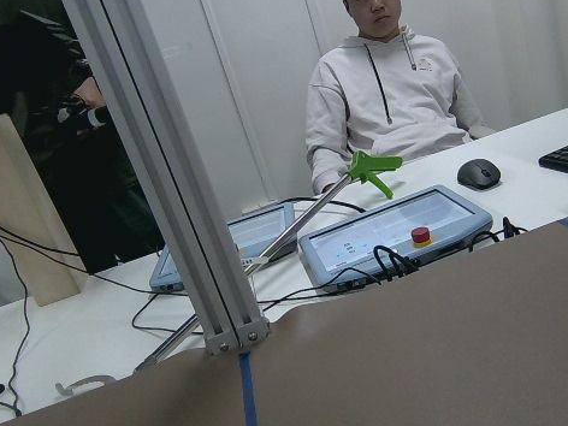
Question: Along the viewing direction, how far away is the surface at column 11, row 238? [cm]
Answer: 116.9 centimetres or so.

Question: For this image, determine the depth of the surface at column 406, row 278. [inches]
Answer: 25.1 inches or so.

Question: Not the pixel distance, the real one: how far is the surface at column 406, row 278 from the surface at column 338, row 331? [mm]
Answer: I get 112 millimetres.

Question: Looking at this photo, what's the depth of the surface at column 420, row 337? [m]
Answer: Somewhere near 0.527 metres.

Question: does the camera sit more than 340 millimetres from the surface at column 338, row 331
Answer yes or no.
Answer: Yes

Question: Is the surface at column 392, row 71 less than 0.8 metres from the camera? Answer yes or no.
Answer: No

